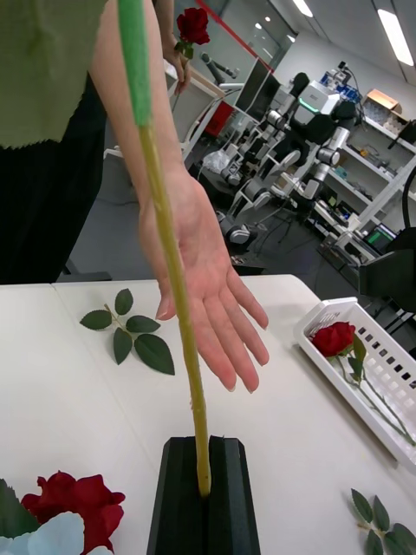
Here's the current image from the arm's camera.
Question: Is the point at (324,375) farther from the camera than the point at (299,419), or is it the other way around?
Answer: The point at (324,375)

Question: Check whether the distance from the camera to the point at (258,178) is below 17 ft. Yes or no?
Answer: Yes

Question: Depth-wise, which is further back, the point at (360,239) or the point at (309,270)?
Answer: The point at (309,270)

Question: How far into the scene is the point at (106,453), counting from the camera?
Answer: 1.2 ft

